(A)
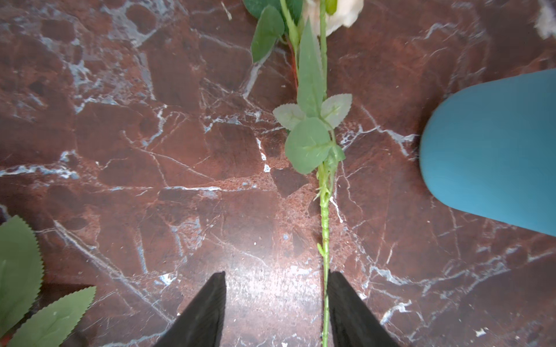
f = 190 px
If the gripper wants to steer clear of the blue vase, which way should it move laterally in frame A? left
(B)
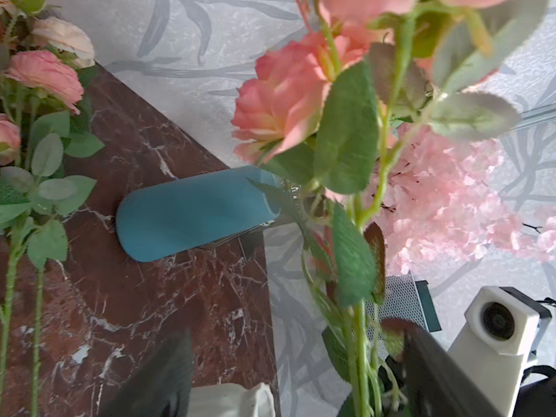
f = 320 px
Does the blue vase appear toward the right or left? left
